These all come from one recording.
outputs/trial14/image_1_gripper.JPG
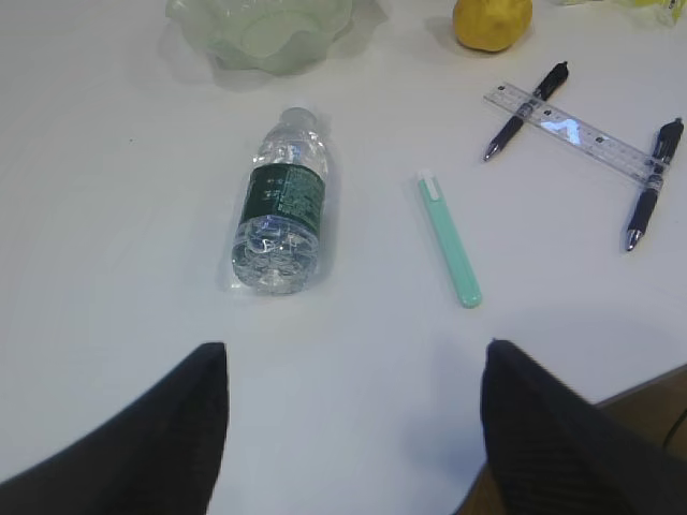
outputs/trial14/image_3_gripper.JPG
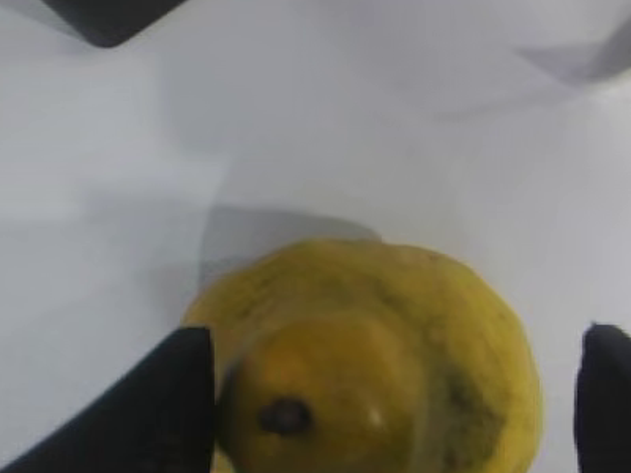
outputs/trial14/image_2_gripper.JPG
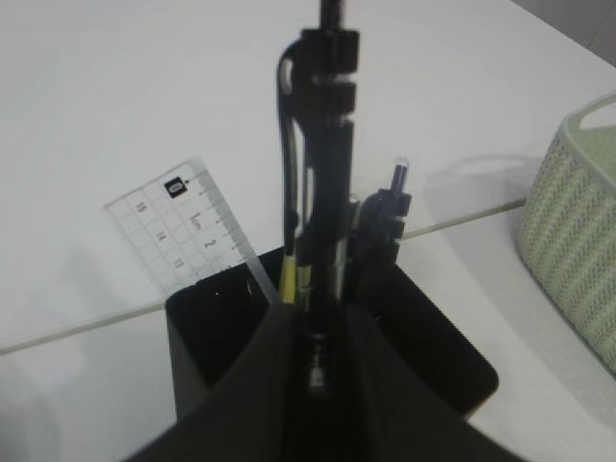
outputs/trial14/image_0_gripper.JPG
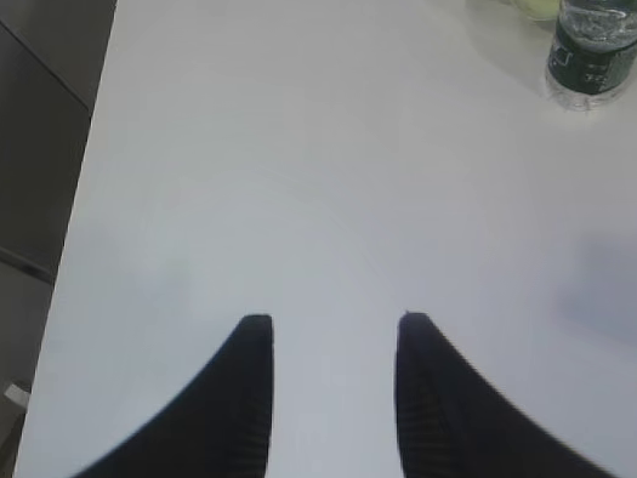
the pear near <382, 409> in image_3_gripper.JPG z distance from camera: 0.110 m.
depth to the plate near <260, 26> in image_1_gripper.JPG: 0.606 m.
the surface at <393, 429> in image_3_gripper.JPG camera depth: 0.111 m.
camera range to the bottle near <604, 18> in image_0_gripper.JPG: 0.386 m.
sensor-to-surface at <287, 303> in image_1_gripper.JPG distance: 0.390 m.
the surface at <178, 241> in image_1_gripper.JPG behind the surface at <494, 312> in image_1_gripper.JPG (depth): 0.072 m.
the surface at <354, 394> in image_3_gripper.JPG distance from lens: 0.109 m.
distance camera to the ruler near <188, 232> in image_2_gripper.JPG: 0.136 m.
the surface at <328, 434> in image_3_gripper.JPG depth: 0.108 m.
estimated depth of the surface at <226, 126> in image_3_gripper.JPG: 0.186 m.
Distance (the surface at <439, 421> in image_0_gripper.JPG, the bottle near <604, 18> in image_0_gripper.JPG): 0.387 m.
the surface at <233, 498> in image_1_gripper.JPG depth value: 0.317 m.
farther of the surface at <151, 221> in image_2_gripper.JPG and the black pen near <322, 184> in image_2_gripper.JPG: The surface at <151, 221> in image_2_gripper.JPG.
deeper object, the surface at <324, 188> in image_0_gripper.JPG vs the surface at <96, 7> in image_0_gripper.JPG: The surface at <96, 7> in image_0_gripper.JPG.
